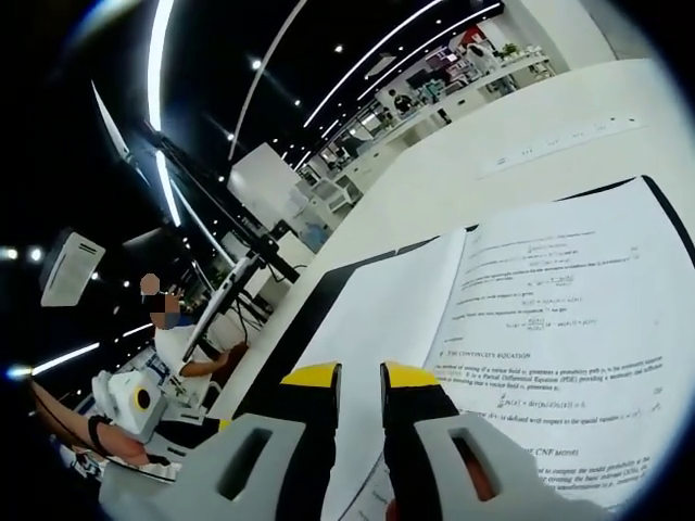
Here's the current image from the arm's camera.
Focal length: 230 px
[INFO] true distance pixel (254, 165) to pixel (368, 114): 297 centimetres
[INFO] pixel (506, 185) depth estimate: 21 centimetres
[INFO] distance from camera to pixel (289, 91): 342 centimetres
[INFO] pixel (375, 376) distance to camera: 16 centimetres
[INFO] far object pixel (478, 419) vs pixel (254, 165): pixel (254, 165)
[INFO] lens-to-pixel (465, 431) distance: 6 centimetres
[INFO] depth reading for pixel (368, 114): 475 centimetres
